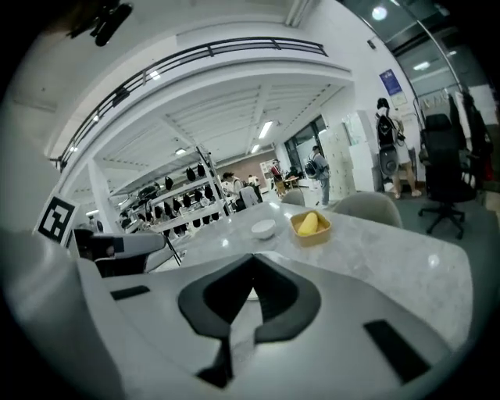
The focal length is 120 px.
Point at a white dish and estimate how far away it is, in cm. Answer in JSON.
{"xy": [262, 230], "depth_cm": 43.5}
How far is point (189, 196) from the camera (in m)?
1.980
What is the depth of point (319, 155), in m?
2.413
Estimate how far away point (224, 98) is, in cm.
185.1
